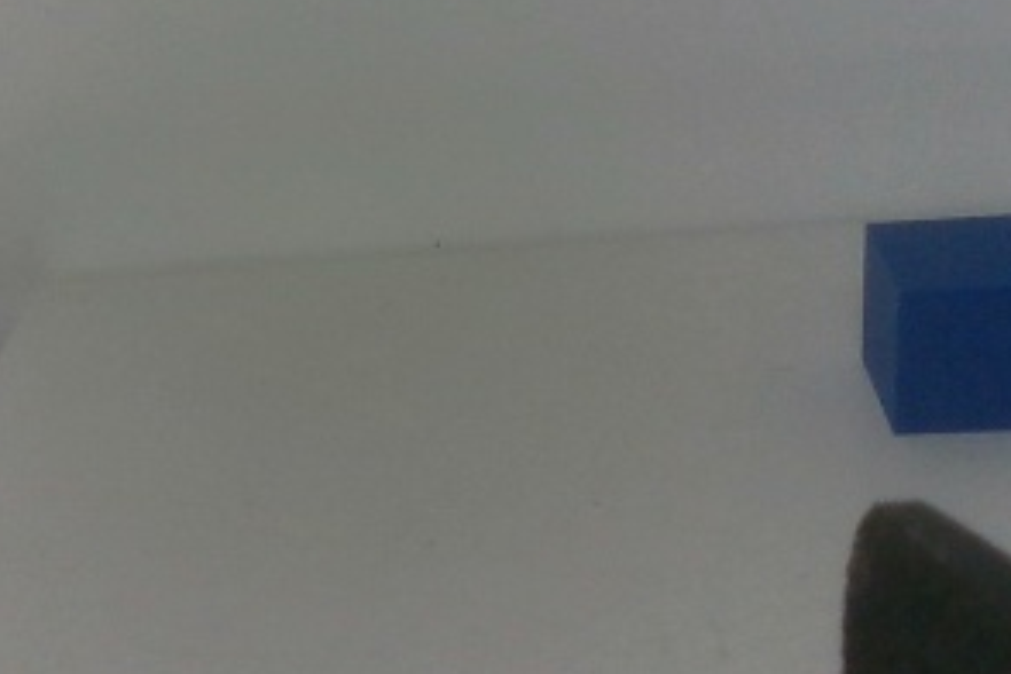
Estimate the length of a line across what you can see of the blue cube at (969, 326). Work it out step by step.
Real size ≈ 7.0 cm
Edge pixels: (969, 218), (969, 428)
Size in the image = 428 - 218 = 210 px
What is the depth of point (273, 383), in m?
0.561
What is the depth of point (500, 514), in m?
0.471
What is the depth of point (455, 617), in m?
0.430
